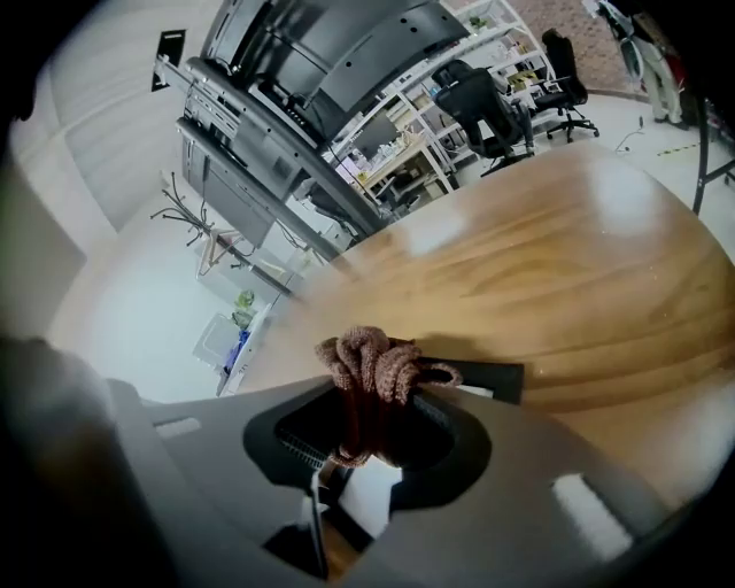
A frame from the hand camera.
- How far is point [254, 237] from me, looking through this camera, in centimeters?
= 78.0
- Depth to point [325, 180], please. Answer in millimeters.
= 356
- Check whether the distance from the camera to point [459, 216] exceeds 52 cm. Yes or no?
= No.
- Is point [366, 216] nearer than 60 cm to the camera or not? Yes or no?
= Yes.
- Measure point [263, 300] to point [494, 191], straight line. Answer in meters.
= 1.280
